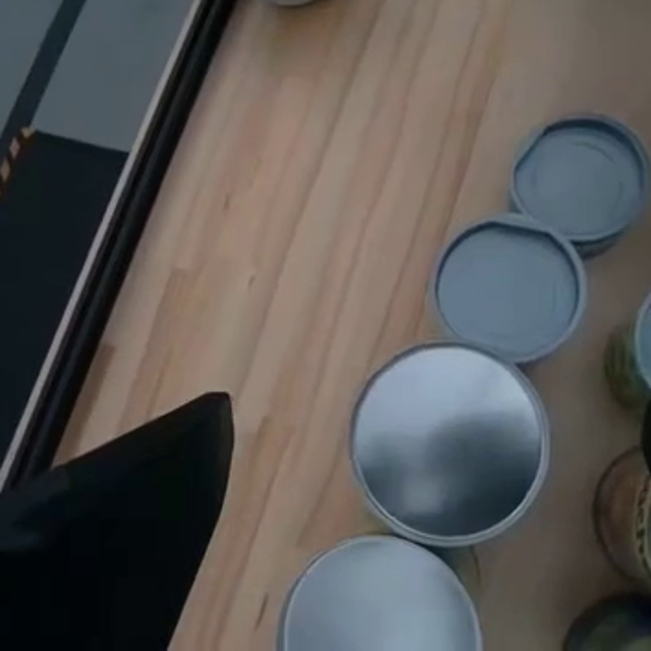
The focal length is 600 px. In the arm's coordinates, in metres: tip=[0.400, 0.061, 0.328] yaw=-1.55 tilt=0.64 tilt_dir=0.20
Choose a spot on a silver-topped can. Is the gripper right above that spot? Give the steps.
Silver-topped can: at (447, 442)
Where the gripper would land: (467, 459)
Gap right in the picture ≈ -0.007 m
Gap up in the picture ≈ 0.006 m
Picture right, in the arm's axes = (cos(yaw), sin(yaw)) = (cos(-1.55), sin(-1.55)) = (0.021, -1.000)
Picture up, in the arm's axes = (-sin(yaw), cos(yaw)) = (1.000, 0.021)
Move = gap right × picture right + gap up × picture up = -0.007 × (0.021, -1.000) + 0.006 × (1.000, 0.021) = (0.006, 0.007) m
Goal = tip + move = (0.400, 0.061) + (0.006, 0.007) = (0.406, 0.068) m
Length of the move = √(0.006² + 0.007²) = 0.009 m
Lined up (within 0.02 m)? 0.009 < 0.02, so yes
